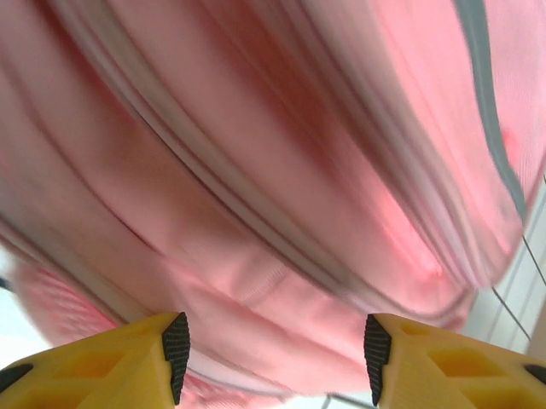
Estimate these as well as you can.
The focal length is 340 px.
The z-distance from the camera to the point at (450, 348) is 7.0 cm.
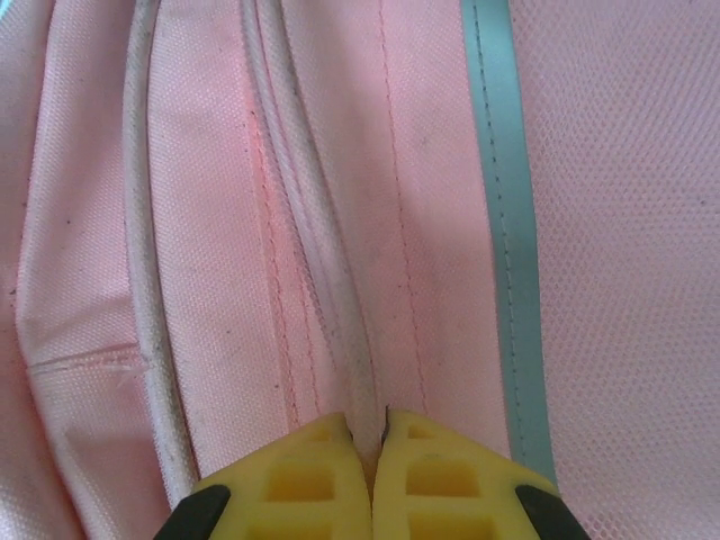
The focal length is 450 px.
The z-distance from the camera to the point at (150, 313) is 9.8 cm.
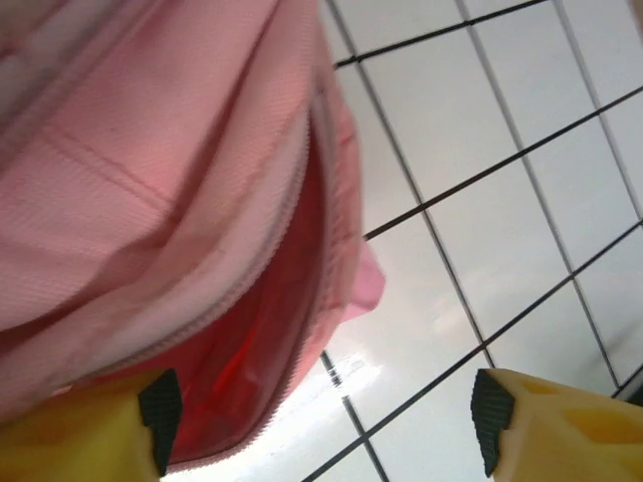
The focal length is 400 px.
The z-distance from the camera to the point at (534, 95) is 29.5 cm.
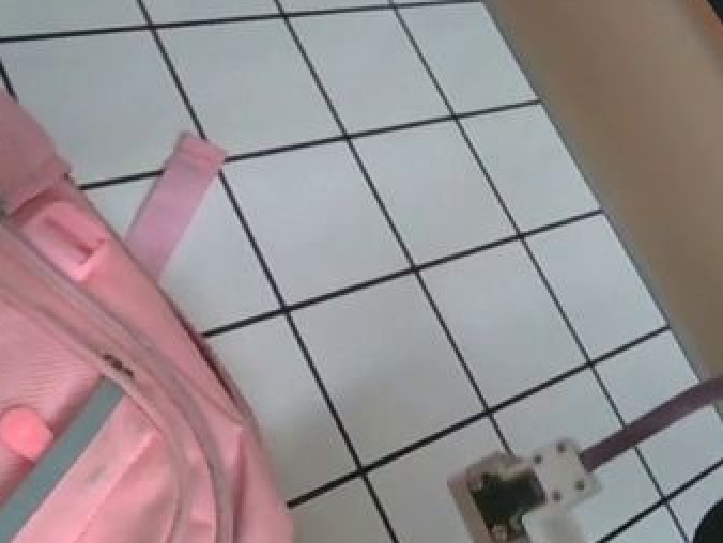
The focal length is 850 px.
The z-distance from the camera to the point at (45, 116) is 46.3 cm.
